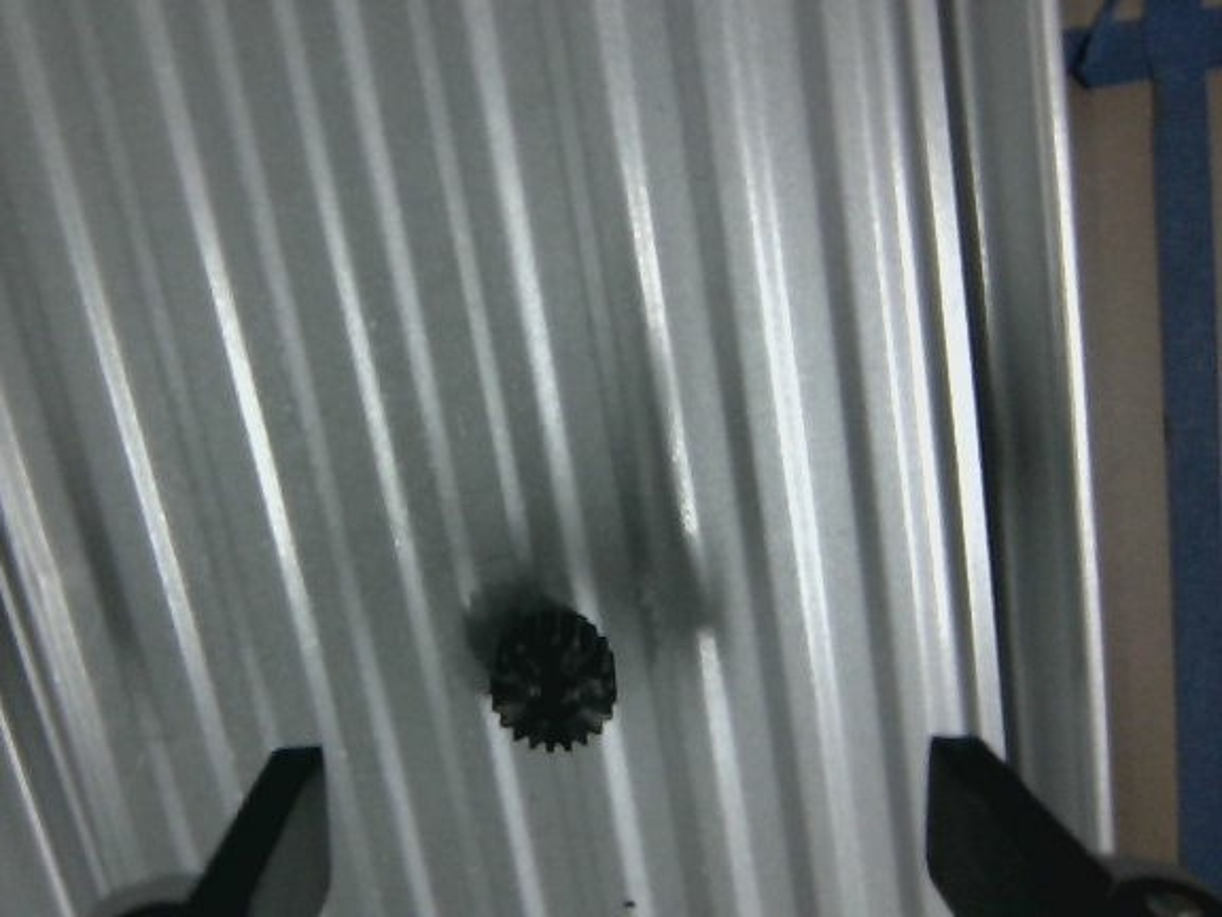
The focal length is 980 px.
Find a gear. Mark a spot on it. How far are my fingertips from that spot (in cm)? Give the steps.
Where the fingertips would meet: pixel (622, 770), depth ≈ 16.0 cm
Gear: pixel (554, 693), depth ≈ 16.4 cm
Forward = object depth − fingertip depth = 16.4 − 16.0 = 0.4 cm
Right of the fingertips ≈ -1.1 cm
Down from the fingertips ≈ -1.1 cm
Total distance = √(forward² + right² + down²) = √(0.4² + (-1.1)² + (-1.1)²) = 1.6 cm
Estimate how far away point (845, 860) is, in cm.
18.5
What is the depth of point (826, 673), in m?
0.177
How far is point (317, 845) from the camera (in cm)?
13.9
